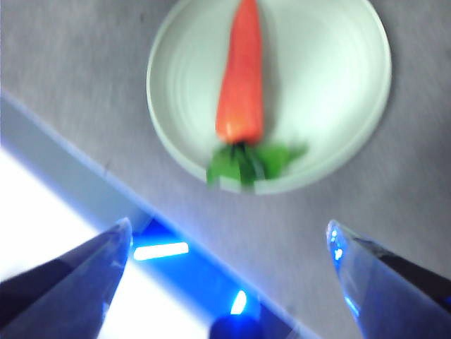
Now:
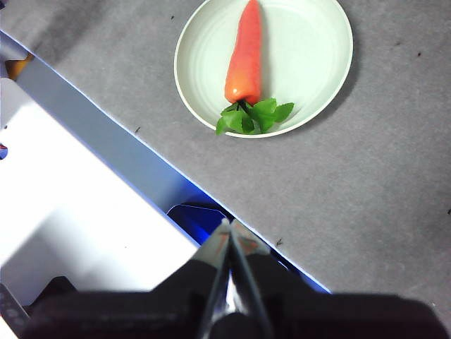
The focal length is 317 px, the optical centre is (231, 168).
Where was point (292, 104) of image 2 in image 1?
[306, 145]
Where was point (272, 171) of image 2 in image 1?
[281, 227]
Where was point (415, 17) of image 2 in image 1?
out of view
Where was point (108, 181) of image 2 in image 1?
[75, 235]
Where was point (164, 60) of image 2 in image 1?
[134, 73]
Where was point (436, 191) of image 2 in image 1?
out of view
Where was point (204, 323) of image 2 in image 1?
on the gripper
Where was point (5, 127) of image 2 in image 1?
out of view
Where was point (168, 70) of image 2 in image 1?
[140, 88]
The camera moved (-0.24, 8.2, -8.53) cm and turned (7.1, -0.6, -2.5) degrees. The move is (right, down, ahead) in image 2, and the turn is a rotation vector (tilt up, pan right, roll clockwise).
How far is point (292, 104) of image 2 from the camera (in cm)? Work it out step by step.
Same point in image 1: (306, 145)
Lens distortion: small
With the camera's turn undone = (306, 145) rotated by (-7.1, 0.6, 2.5) degrees = (310, 188)
Parallax in y = 188 − 104 = 84 px
Pixels from centre = 188 − 168 = 20 px
Depth = (focal length × move down − pixels from centre × move ahead) / parallax = (317 × 8.2 − 20 × (-8.53)) / 84 = (2599.4 − (-170.6)) / 84 = 2770 / 84 = 33.0 cm
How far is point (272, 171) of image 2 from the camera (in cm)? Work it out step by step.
Same point in image 1: (281, 227)
Lens distortion: small
With the camera's turn undone = (281, 227) rotated by (-7.1, 0.6, 2.5) degrees = (282, 271)
Parallax in y = 271 − 171 = 100 px
Pixels from centre = 271 − 168 = 103 px
Depth = (focal length × move down − pixels from centre × move ahead) / parallax = (317 × 8.2 − 103 × (-8.53)) / 100 = (2599.4 − (-878.59)) / 100 = 3477.99 / 100 = 34.8 cm
